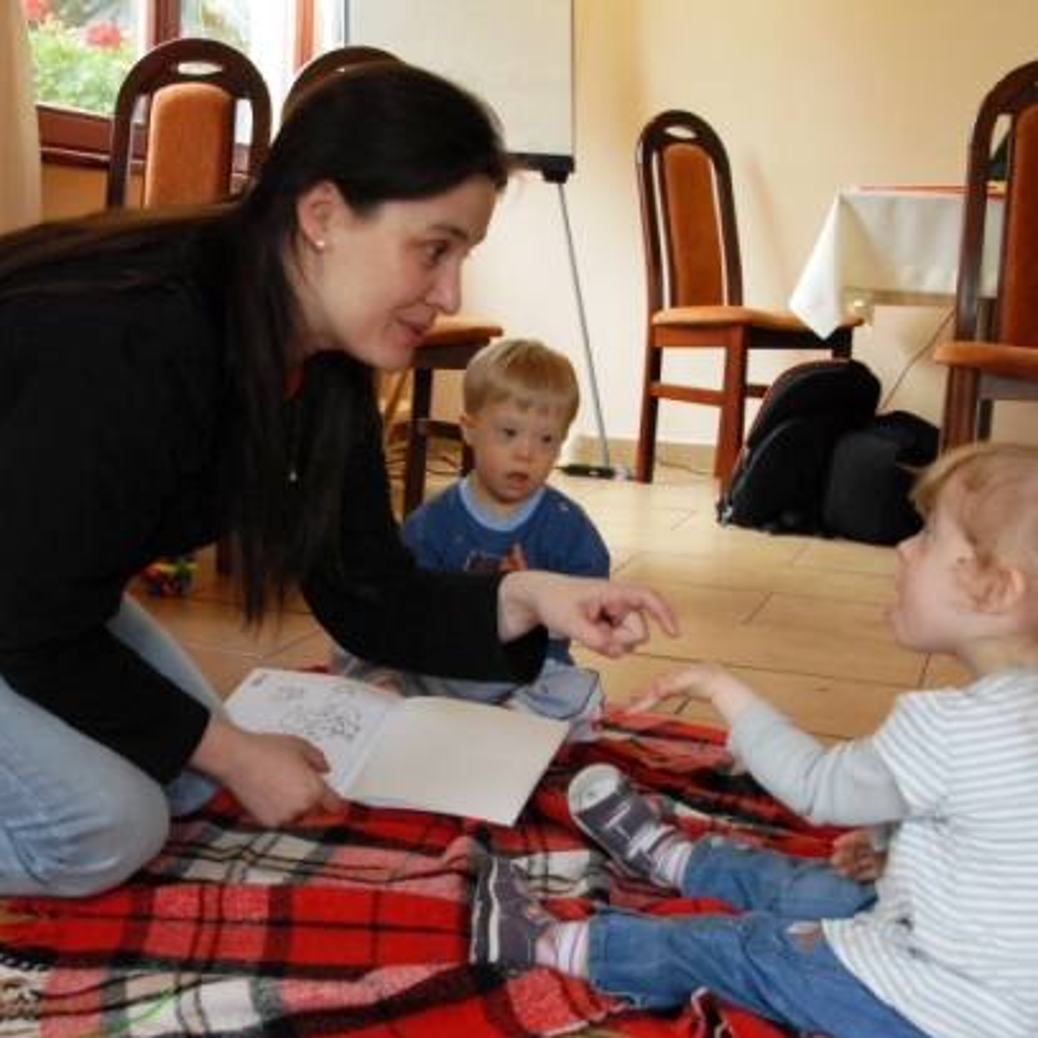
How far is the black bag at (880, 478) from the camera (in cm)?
332.0
